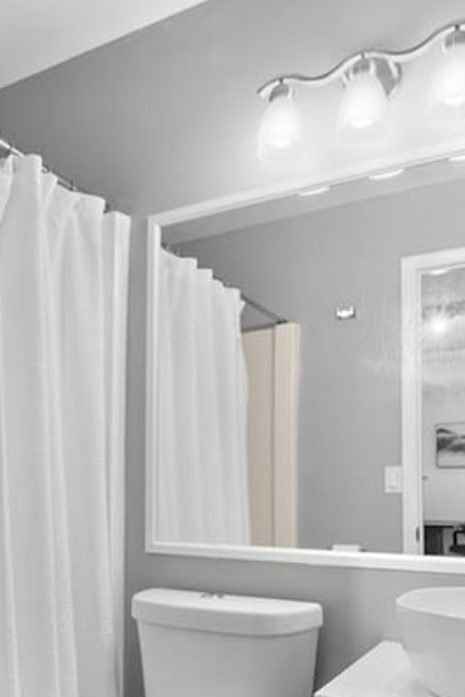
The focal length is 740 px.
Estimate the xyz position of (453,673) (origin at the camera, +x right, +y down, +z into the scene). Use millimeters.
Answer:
(331, 497, 1118)

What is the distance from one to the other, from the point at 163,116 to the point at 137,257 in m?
0.38

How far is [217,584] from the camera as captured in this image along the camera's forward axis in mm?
1821

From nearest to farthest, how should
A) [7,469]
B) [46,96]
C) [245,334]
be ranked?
[7,469] < [245,334] < [46,96]

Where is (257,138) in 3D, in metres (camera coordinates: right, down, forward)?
(0.05, -0.51, 1.99)

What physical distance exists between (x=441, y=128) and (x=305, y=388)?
63cm

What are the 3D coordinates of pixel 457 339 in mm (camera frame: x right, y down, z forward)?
(462, -2, 1679)

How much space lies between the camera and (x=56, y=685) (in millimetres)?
1519

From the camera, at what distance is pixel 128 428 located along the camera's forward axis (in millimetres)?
2052

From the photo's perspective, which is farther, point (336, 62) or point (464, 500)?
point (336, 62)

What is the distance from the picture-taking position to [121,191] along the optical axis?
85.9 inches

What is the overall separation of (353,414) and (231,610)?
53cm

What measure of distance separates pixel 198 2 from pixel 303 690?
1.77 meters

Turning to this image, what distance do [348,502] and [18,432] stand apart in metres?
0.77

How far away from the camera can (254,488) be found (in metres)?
1.82

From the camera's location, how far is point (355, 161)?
1.87 m

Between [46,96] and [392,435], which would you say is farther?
[46,96]

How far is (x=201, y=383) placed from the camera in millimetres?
1972

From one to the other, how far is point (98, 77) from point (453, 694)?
190 cm

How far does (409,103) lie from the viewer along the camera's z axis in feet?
6.06

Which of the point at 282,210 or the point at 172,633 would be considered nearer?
the point at 172,633

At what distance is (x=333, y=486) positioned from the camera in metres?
1.73

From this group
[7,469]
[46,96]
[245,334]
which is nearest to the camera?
[7,469]
